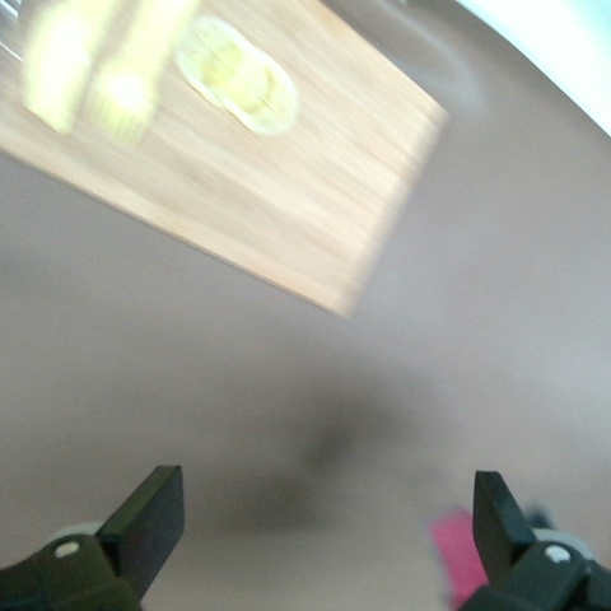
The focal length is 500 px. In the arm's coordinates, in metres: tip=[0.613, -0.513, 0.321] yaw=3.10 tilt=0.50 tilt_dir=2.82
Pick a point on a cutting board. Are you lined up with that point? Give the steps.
Cutting board: at (298, 206)
Where the gripper would land: (182, 312)
Error right in the picture ≈ 0.112 m
Error up in the picture ≈ 0.091 m
Picture right, in the arm's axes = (cos(yaw), sin(yaw)) = (cos(3.10), sin(3.10)) = (-0.999, 0.042)
Picture up, in the arm's axes = (-sin(yaw), cos(yaw)) = (-0.042, -0.999)
Move = error right × picture right + error up × picture up = 0.112 × (-0.999, 0.042) + 0.091 × (-0.042, -0.999) = (-0.116, -0.086) m
Goal = tip + move = (0.613, -0.513) + (-0.116, -0.086) = (0.497, -0.599) m
Distance to move = √((-0.116)² + (-0.086)²) = 0.144 m
Lined up (within 0.02 m)? 0.144 ≥ 0.02, so no
